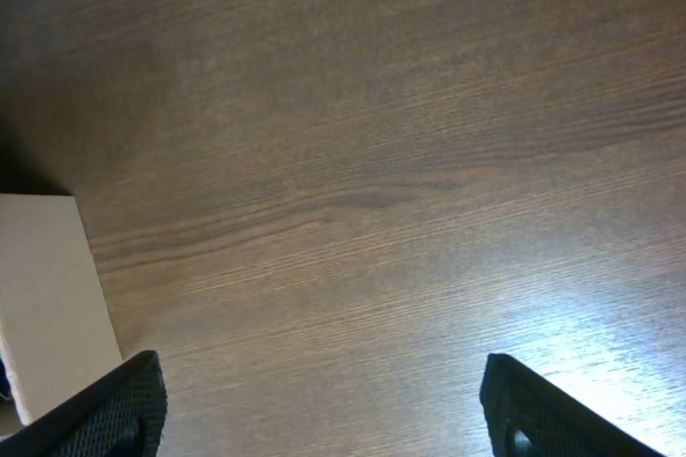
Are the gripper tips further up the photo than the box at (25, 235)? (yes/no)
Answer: no
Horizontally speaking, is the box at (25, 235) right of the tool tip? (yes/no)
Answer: no
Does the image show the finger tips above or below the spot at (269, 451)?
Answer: above
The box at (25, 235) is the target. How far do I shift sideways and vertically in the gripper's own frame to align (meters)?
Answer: 0.194 meters left, 0.059 meters down
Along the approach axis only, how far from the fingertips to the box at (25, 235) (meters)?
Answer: 0.174 meters
